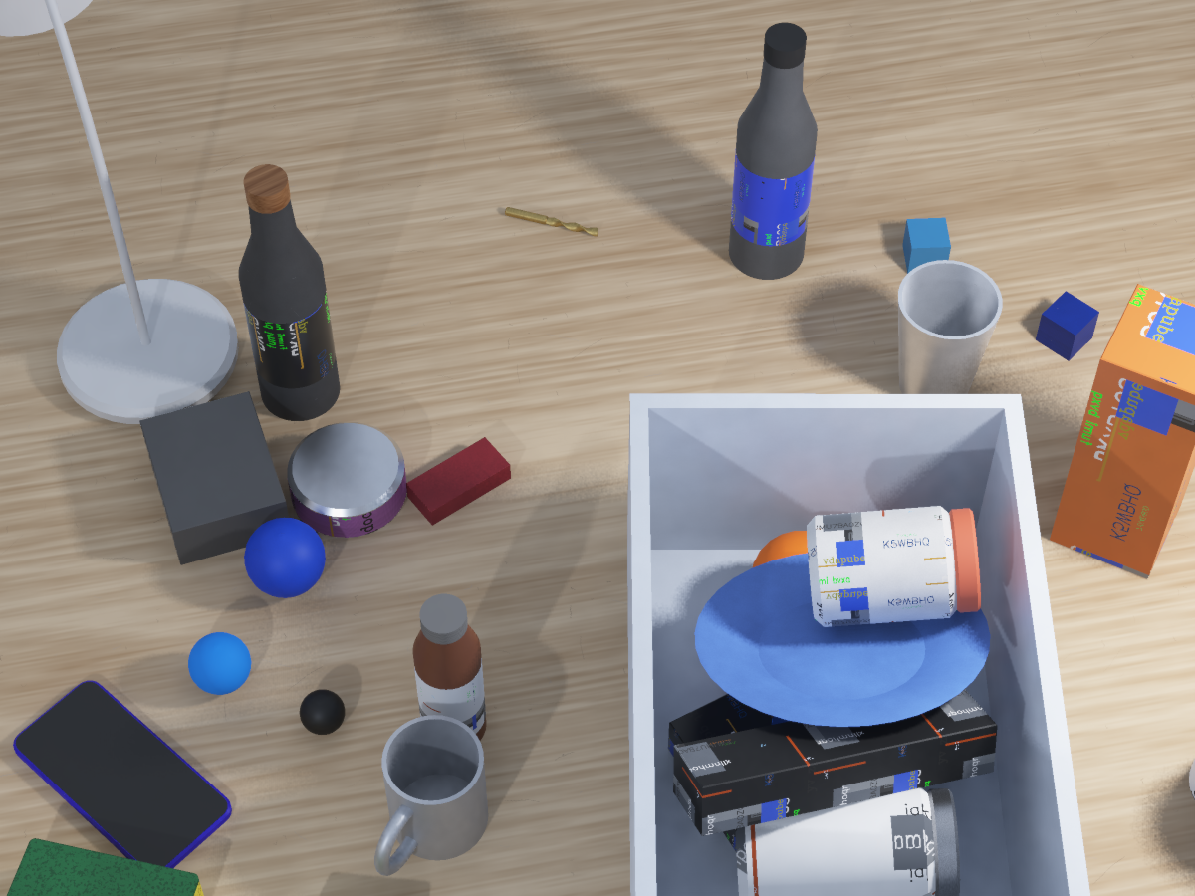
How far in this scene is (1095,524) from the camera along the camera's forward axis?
1628mm

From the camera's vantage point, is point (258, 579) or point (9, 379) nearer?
point (258, 579)

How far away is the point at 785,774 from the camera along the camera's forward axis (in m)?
1.383

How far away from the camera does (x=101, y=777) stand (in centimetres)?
154.3

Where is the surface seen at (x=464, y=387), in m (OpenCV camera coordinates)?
(-0.101, -0.046, 1.751)

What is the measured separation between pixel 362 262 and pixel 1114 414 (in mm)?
619

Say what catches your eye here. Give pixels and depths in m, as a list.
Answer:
- box [213,475]: 1.649 m
- mug [432,774]: 1.549 m

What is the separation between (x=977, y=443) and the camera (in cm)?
155.7

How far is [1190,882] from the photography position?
1507mm

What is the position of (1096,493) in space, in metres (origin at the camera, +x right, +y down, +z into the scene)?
(0.348, 0.032, 1.603)

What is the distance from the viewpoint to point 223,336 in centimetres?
175.8

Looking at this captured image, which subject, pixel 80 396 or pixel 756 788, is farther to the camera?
pixel 80 396

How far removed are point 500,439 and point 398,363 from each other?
0.353ft

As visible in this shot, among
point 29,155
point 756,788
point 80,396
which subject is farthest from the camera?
point 29,155

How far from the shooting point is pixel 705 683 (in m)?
1.593

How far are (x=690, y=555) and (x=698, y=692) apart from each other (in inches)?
4.50

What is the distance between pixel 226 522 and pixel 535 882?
345 mm

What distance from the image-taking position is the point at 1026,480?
1490 mm
